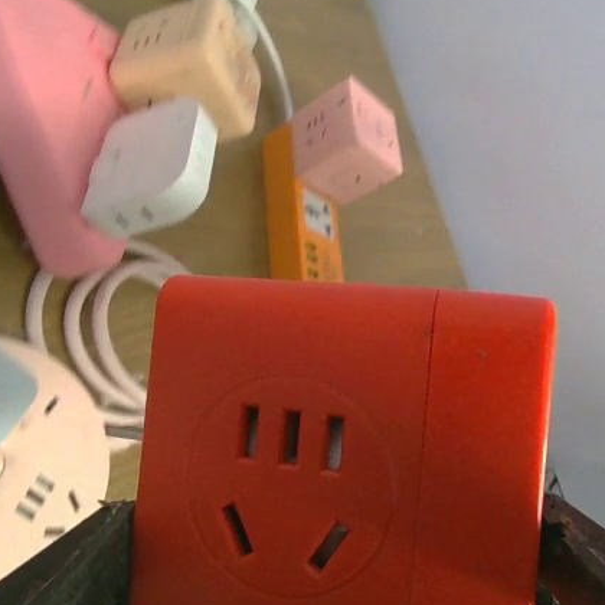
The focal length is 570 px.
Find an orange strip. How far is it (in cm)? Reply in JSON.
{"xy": [307, 223], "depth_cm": 41.2}
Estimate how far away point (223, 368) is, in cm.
8.6
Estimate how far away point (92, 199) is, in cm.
23.8
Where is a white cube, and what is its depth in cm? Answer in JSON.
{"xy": [151, 166], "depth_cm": 23.6}
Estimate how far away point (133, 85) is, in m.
0.278
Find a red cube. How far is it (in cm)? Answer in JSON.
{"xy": [330, 470], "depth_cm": 8.3}
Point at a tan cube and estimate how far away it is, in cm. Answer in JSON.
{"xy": [186, 65], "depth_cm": 26.8}
